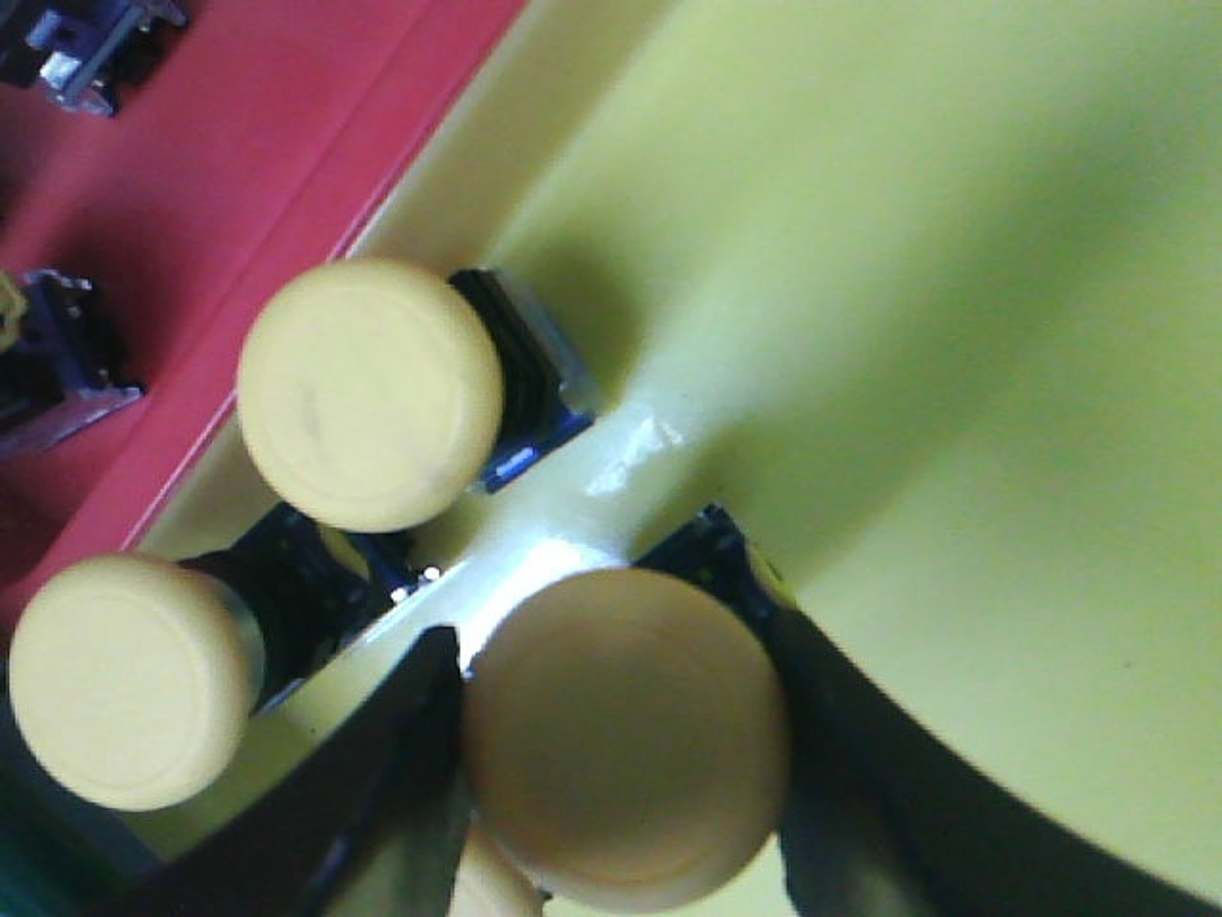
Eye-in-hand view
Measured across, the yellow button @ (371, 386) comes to 37 mm.
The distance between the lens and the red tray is 205 mm.
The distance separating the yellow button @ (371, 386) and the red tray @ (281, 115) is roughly 106 mm.
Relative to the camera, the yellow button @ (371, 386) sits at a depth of 129 mm.
